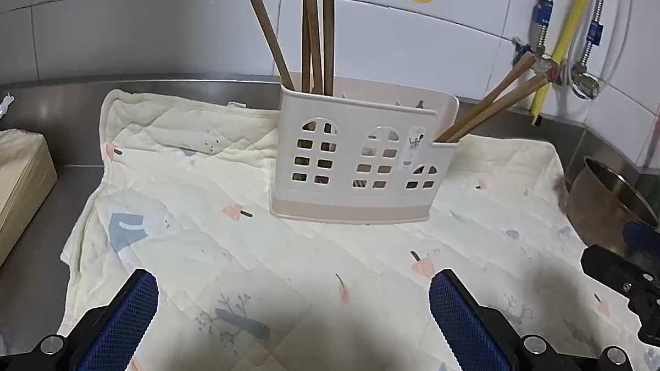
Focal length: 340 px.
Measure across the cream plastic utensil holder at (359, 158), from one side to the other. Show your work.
Real size: about 15.3 cm
Edges: (358, 223), (373, 82)
Size in the image = sqrt((373 - 358)^2 + (223 - 82)^2) = 142 px
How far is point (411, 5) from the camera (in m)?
0.374
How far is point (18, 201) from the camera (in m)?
0.278
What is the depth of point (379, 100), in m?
0.352
